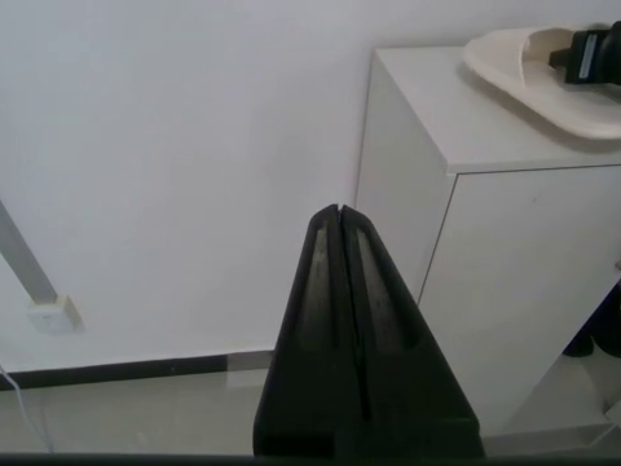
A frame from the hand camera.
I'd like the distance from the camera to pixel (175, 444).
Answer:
~83.5 centimetres
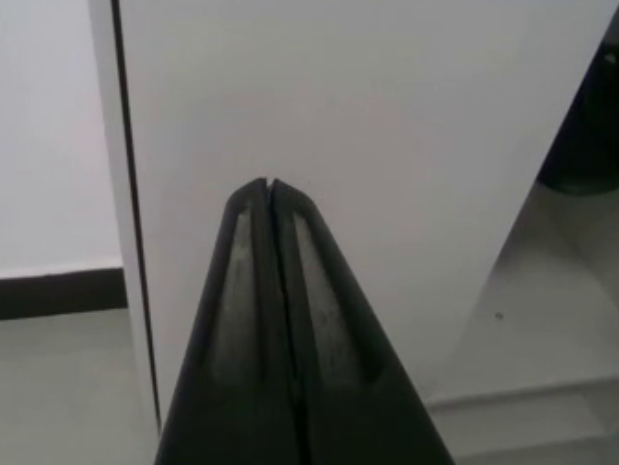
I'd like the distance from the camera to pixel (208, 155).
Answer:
~26.0 centimetres
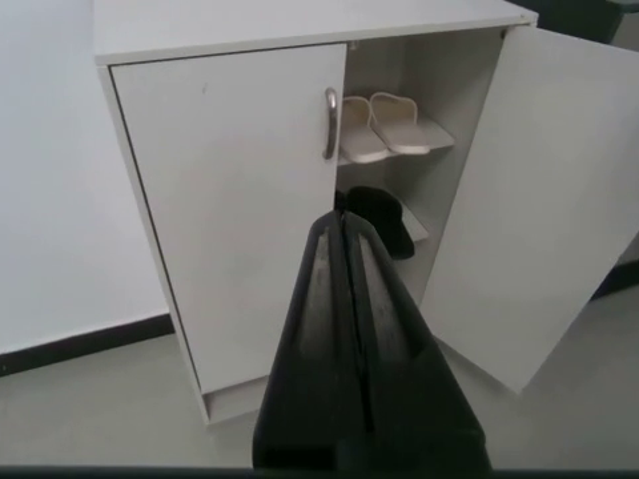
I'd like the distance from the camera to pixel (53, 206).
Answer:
~69.4 centimetres
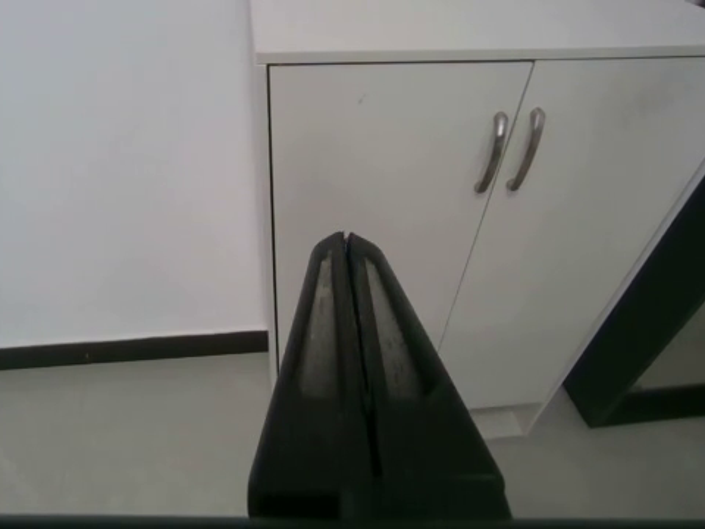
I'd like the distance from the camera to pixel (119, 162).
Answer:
~67.0 centimetres
